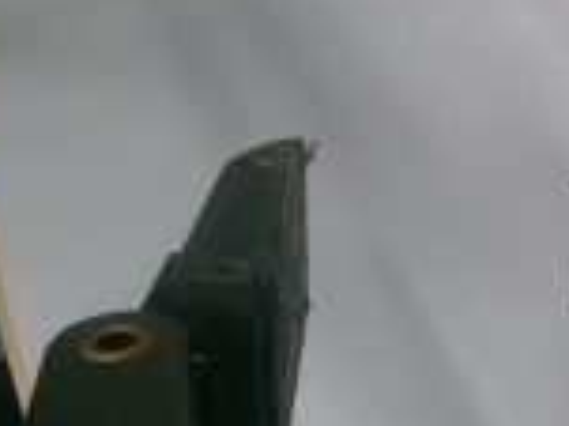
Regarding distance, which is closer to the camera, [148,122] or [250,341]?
[250,341]

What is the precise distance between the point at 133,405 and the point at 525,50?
17.6 centimetres

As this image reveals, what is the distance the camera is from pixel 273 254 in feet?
0.27

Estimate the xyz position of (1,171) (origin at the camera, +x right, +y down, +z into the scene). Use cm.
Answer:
(-8.2, -1.3, 25.2)

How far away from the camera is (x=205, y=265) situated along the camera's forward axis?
7.7 centimetres

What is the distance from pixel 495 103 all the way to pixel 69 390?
0.16 metres

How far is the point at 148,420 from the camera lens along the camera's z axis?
0.204ft

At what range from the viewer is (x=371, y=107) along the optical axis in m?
0.22

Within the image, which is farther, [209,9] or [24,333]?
[209,9]

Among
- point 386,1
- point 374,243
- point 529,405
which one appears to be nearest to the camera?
point 529,405

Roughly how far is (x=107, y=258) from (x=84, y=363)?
159mm

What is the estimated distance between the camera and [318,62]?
0.764ft

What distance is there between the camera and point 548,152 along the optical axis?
196 millimetres

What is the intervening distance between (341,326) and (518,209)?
5.0 centimetres

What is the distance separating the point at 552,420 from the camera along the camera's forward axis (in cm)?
16.7

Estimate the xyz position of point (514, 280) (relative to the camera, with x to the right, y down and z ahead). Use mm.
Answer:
(53, 16, 184)

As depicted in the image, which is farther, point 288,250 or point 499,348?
point 499,348

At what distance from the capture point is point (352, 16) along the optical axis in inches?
9.33

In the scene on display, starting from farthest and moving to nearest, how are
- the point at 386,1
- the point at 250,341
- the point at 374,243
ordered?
1. the point at 386,1
2. the point at 374,243
3. the point at 250,341

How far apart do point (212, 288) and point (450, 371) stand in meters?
0.12

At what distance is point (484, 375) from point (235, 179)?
0.10 meters

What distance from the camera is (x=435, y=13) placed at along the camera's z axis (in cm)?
22.8

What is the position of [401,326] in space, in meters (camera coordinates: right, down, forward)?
(0.027, 0.026, 0.188)
